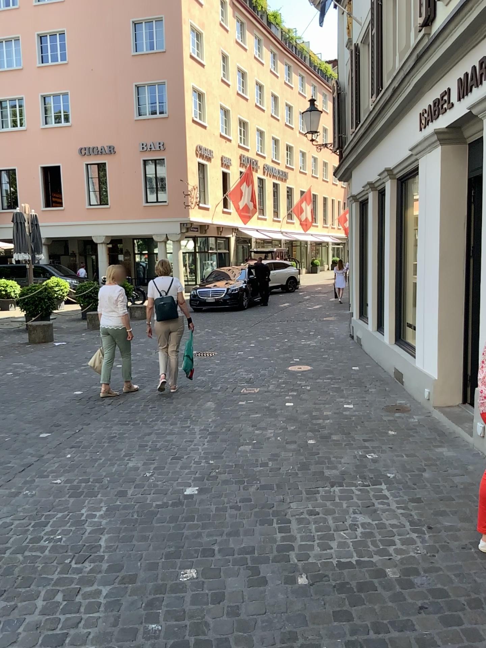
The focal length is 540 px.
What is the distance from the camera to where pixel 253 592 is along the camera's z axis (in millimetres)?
2570

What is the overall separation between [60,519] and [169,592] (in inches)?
45.0

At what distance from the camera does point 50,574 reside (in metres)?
2.80

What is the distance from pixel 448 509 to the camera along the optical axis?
330cm

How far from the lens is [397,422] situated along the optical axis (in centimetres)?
495

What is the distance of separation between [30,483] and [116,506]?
86 centimetres

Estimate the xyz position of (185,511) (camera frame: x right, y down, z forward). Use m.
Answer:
(-0.38, 1.20, 3.44)

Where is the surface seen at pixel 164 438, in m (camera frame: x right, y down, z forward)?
(-0.72, 1.05, 4.89)

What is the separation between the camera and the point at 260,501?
352cm

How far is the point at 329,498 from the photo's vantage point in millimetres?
3508

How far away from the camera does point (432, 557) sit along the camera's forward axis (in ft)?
9.12

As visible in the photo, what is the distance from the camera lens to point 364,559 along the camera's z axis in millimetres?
2787

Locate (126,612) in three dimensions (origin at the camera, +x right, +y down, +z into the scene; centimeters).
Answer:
(-54, 133, 248)

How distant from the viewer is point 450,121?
4504 millimetres
